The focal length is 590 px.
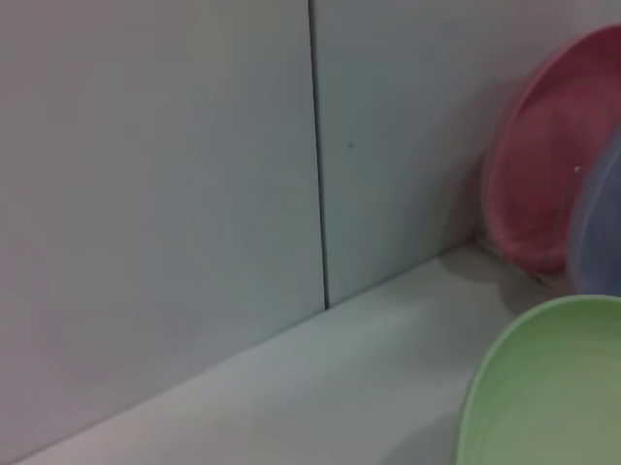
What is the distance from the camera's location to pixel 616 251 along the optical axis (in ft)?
1.437

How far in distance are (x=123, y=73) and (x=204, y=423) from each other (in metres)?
0.237

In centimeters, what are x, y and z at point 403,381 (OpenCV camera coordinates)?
(7.1, 10.5, 42.5)

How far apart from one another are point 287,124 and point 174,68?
85 millimetres

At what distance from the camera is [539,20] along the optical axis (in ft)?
1.514

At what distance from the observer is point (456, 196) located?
512mm

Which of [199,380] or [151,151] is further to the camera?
[199,380]

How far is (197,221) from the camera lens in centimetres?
37.8

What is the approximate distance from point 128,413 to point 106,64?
24.5 centimetres

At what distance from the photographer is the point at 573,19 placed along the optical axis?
0.485 m

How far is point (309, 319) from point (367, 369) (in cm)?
7.0

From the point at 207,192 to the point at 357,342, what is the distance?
17.4 cm

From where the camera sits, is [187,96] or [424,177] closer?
[187,96]

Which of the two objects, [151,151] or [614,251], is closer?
[151,151]

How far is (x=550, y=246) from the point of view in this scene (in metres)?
0.492

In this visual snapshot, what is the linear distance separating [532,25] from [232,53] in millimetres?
256

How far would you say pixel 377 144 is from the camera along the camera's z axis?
1.416 ft

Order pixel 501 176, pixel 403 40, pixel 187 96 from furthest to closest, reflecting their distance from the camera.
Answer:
pixel 501 176 > pixel 403 40 > pixel 187 96

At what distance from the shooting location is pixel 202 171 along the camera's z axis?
0.362m

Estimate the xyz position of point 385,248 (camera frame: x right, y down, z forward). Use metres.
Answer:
(0.068, 0.011, 0.494)

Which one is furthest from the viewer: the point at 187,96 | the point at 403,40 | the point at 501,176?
the point at 501,176

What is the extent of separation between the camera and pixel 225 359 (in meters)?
0.453

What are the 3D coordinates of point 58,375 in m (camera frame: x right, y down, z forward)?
(-0.155, 0.089, 0.377)
